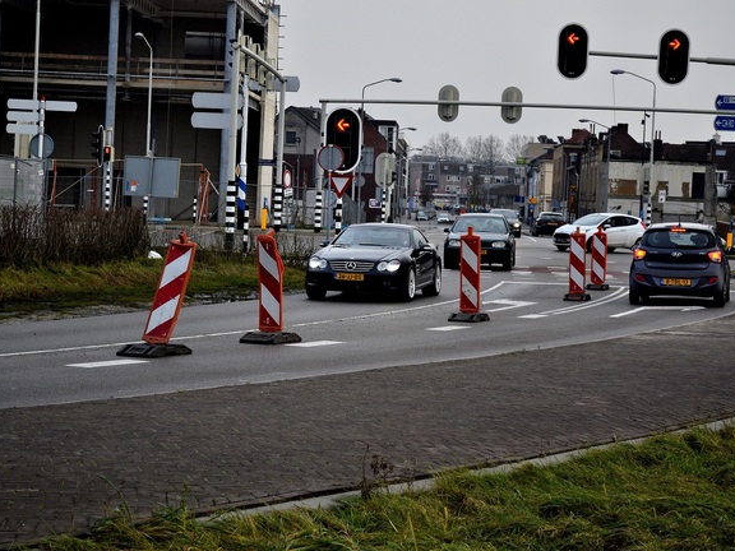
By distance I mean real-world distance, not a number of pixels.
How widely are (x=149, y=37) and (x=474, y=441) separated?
220 feet

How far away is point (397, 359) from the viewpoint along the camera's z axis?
14.5 m

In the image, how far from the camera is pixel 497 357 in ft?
46.4

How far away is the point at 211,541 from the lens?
5.24 meters

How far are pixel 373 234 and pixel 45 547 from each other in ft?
65.1

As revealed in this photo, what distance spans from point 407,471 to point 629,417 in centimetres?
310

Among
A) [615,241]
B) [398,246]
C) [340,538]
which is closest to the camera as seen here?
[340,538]

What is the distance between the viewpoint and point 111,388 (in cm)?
1139

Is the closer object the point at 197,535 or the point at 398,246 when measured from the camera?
the point at 197,535

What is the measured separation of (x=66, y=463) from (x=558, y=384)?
5.67 meters

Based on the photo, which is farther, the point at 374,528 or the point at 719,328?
the point at 719,328

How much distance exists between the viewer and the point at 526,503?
20.1 feet

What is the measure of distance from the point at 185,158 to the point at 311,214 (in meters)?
8.41

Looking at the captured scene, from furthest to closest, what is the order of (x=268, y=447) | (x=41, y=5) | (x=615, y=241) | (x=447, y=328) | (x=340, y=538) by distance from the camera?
1. (x=41, y=5)
2. (x=615, y=241)
3. (x=447, y=328)
4. (x=268, y=447)
5. (x=340, y=538)

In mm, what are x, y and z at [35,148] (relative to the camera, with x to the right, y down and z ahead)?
(-9530, -3640, 37601)

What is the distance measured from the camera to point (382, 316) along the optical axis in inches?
816

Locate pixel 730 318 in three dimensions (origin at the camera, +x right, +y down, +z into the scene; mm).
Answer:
(6054, 713, 21942)

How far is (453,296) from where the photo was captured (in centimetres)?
2623

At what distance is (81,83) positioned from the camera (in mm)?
65231

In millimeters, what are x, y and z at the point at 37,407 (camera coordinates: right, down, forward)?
(-2435, 975, 9681)

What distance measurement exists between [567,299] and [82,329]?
11.9m

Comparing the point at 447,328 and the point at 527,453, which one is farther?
the point at 447,328

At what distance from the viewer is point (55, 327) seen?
1724cm
